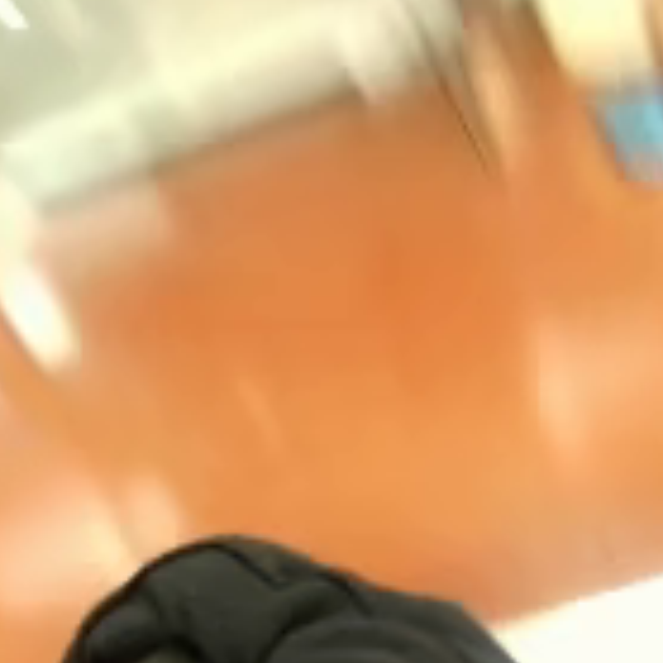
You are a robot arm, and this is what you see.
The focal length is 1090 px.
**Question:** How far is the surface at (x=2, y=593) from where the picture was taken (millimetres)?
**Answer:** The surface at (x=2, y=593) sits about 727 mm away.

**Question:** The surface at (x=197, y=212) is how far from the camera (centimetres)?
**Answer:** The depth is 68.0 cm.

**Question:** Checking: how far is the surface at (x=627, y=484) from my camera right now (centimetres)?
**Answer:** About 69.1 cm from the camera.

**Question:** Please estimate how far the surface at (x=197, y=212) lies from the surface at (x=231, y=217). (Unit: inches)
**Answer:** Roughly 0.8 in in a straight line.

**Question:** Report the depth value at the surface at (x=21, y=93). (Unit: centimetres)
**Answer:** It's roughly 64.8 cm from the lens.

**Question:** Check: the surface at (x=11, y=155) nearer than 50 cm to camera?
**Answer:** no

